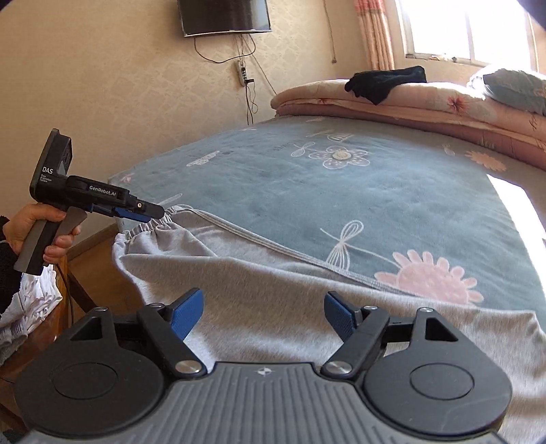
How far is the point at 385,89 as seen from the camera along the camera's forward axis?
83.2 centimetres

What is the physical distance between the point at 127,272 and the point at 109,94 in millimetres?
1446

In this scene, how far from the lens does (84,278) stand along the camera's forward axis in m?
1.20

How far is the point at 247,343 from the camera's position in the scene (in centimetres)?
24.4

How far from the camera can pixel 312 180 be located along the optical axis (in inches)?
21.49

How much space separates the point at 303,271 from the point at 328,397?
0.887 feet

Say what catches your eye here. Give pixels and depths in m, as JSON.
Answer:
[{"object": "wall television", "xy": [224, 17], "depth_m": 1.270}, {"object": "grey trousers", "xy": [290, 301], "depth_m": 0.269}]

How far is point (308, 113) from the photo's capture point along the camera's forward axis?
1.23 m

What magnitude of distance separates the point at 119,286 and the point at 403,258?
124.9cm

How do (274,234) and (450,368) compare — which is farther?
(274,234)

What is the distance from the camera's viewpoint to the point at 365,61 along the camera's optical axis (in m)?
2.08

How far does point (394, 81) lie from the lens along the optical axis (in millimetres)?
810

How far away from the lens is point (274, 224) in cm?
42.5

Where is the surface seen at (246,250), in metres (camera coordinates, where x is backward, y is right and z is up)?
(-0.377, -0.026, -0.023)

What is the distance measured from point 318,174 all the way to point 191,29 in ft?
4.83

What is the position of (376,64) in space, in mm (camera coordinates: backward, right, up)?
(-1944, 1127, 1699)

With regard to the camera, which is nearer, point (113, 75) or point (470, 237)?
point (470, 237)

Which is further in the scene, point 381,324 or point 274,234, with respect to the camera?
point 274,234
